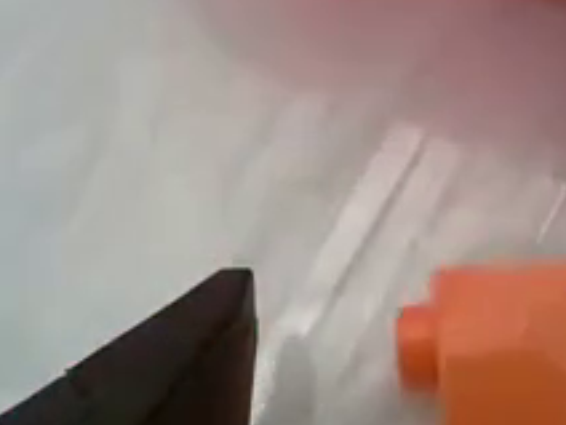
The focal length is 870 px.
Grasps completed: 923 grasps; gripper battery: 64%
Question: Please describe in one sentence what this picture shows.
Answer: A blurry close-up shows a dark, pointed object at the lower left and an orange block-like object with a protruding stud at the lower right, against a whitish background with a pinkish blur above.

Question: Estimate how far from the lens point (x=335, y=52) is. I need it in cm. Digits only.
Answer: 14.5

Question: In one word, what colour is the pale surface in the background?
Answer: White

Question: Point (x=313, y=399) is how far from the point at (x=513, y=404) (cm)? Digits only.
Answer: 4.1

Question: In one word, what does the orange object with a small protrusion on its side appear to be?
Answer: Block

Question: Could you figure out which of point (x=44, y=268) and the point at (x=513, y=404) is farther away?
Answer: point (x=44, y=268)

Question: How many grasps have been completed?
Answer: 923 grasps

